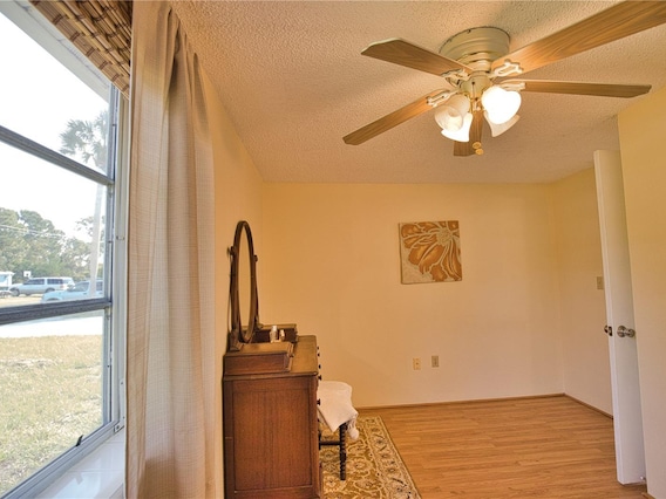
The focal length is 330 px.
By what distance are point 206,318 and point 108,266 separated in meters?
0.42

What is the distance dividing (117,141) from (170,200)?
47cm

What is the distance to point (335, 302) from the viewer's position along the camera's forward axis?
3.24 meters

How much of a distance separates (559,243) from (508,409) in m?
1.75

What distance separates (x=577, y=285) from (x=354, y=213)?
2272 millimetres

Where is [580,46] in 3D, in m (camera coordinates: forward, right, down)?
(0.98, 0.74, -0.61)

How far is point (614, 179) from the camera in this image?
208 centimetres

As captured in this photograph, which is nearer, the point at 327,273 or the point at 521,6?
the point at 521,6

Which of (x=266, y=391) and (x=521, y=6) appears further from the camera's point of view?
(x=266, y=391)

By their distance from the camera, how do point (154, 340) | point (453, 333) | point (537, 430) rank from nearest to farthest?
1. point (154, 340)
2. point (537, 430)
3. point (453, 333)

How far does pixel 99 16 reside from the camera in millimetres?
842

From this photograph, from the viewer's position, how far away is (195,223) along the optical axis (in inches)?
43.2

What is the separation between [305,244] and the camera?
3268mm

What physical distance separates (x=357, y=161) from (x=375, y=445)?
87.3 inches

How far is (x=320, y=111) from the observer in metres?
1.83

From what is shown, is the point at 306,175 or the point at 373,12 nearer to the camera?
the point at 373,12

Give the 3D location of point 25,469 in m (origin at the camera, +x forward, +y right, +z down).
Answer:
(0.92, -0.84, 0.60)

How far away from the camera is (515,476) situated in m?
2.12

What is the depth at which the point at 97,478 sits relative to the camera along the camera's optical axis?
1063mm

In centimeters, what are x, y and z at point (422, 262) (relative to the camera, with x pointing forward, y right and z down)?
(330, 90, 13)

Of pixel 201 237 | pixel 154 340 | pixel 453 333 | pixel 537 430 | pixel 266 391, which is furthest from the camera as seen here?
pixel 453 333

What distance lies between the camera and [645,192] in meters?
1.79

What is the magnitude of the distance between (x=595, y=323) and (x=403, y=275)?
176cm
